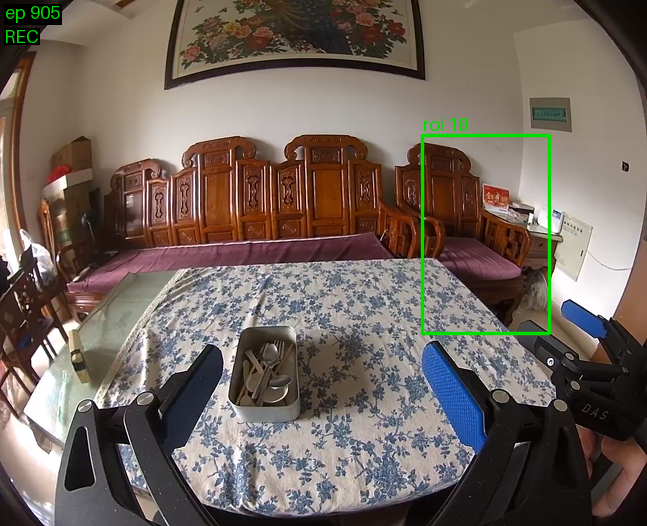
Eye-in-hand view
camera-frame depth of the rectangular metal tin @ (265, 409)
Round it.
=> 0.35m
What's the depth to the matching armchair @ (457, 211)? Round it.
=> 1.57m
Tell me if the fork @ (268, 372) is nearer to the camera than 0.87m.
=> yes
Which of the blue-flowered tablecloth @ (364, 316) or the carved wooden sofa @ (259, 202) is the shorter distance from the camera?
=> the blue-flowered tablecloth
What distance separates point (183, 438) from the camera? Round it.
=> 0.07m
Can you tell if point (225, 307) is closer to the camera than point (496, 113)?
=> yes
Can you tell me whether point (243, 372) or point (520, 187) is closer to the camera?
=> point (243, 372)
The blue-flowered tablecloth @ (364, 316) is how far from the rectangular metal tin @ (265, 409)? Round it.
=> 0.38m
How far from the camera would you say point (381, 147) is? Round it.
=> 1.47m
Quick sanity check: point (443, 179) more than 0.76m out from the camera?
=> yes
